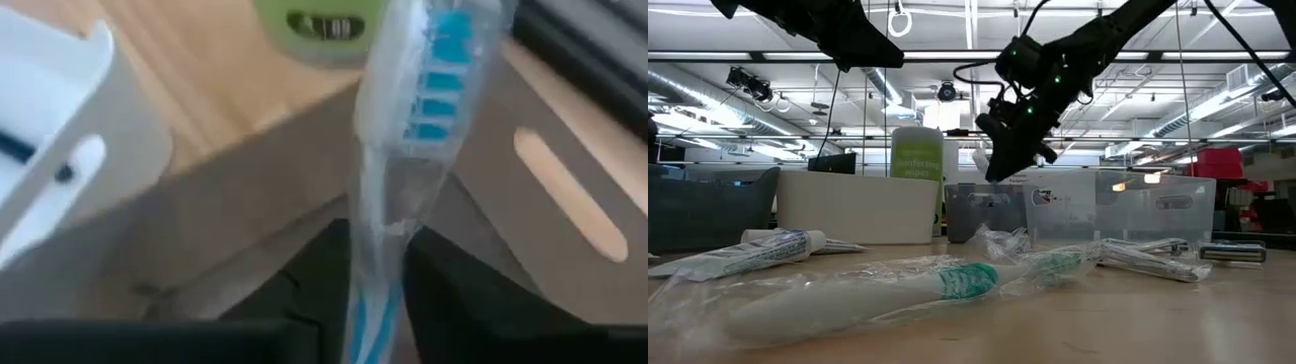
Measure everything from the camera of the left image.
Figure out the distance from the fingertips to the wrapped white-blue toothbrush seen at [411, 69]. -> 1.7 inches
